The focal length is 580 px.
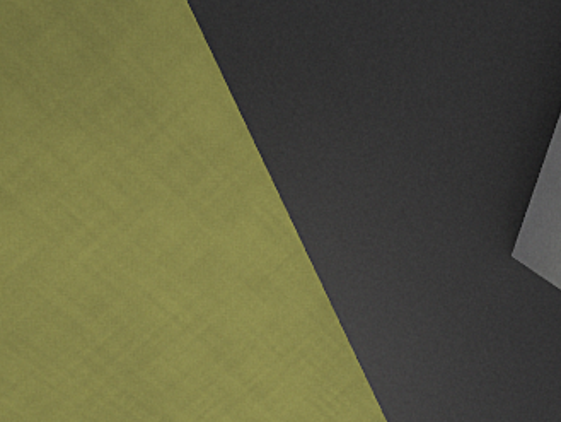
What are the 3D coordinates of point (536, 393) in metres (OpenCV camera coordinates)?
(0.098, 0.070, 0.207)

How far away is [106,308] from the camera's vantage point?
17.4cm

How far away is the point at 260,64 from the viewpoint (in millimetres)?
161

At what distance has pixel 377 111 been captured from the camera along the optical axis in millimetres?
169

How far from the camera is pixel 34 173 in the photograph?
0.162 m

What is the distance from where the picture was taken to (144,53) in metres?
0.158

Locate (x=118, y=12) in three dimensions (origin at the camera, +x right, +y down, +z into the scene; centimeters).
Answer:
(-3.8, -4.8, 15.5)

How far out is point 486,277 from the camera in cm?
18.9

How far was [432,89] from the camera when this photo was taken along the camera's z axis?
6.66 inches

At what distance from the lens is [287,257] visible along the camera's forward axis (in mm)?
178

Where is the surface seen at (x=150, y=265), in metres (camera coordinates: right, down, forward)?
(-0.036, 0.016, 0.173)

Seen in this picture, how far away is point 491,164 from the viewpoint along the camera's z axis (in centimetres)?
17.8
